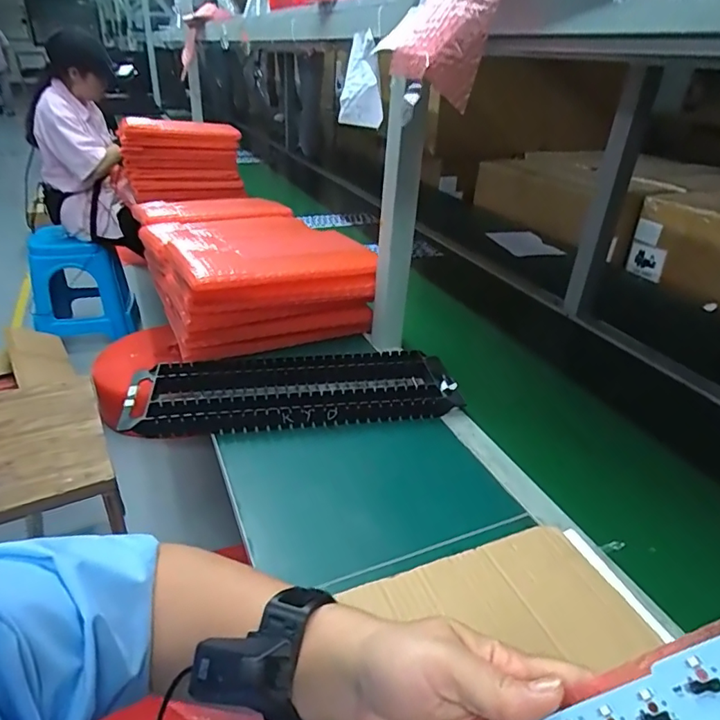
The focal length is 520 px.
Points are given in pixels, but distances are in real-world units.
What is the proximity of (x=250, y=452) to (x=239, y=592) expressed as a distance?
0.931 feet

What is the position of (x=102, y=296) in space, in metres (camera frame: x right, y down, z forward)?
(-1.233, -0.304, 2.474)

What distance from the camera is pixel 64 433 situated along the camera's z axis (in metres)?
1.09

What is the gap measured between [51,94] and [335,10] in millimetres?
1573

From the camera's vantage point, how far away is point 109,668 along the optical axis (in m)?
0.31

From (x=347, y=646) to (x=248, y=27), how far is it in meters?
1.87

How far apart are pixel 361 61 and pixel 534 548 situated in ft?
2.65

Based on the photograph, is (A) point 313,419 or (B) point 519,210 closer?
(A) point 313,419

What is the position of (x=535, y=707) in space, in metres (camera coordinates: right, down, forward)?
(0.080, 0.158, 0.235)

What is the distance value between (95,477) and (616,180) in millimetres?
1120

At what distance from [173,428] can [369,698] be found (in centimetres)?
45.1

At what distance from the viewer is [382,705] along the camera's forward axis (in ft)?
0.88

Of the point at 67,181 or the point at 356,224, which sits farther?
the point at 67,181

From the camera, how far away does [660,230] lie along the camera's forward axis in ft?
4.88

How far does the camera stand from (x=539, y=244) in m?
1.47

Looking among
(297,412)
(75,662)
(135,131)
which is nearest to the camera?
(75,662)

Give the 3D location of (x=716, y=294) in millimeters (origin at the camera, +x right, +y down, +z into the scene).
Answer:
(962, -177, 1394)

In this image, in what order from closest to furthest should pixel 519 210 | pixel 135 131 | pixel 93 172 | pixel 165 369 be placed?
pixel 165 369 < pixel 135 131 < pixel 519 210 < pixel 93 172

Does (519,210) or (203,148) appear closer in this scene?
(203,148)

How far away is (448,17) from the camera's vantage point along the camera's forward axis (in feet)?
1.76

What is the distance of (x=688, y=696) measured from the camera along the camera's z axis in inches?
8.23

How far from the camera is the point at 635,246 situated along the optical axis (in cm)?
155.8

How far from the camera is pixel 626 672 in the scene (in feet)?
0.74
